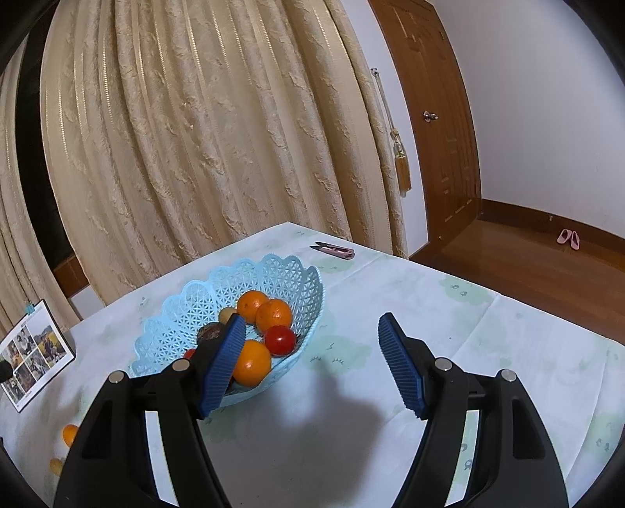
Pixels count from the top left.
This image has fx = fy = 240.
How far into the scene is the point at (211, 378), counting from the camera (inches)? 2.9
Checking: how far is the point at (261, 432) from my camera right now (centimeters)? 14.6
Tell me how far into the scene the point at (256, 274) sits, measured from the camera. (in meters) 0.304
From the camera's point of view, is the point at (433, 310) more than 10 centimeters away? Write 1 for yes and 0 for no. 1
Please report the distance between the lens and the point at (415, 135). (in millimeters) 1168
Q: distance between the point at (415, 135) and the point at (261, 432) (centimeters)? 147.0
